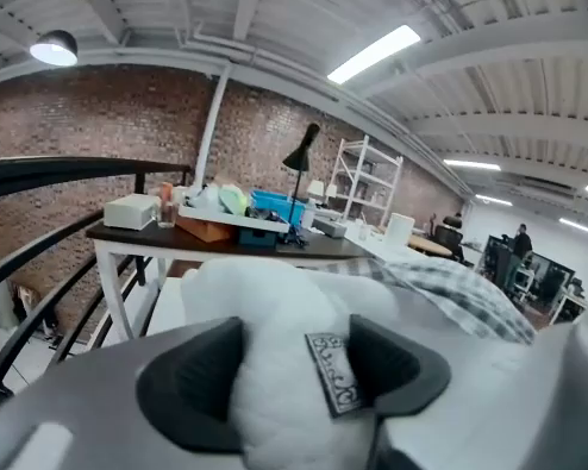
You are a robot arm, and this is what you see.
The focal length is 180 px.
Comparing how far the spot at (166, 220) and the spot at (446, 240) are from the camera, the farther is the spot at (446, 240).
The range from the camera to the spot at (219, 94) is 1.96 m.
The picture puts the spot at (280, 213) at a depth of 0.99 m.
